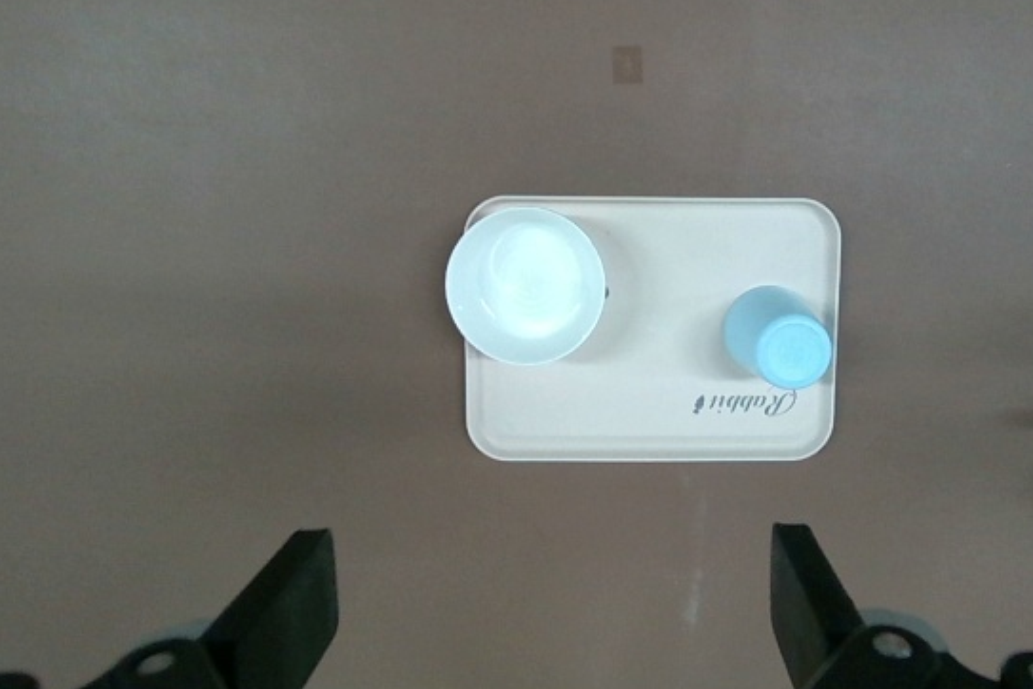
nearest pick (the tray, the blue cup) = blue cup
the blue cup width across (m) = 0.064
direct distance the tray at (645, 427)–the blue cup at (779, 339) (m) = 0.154
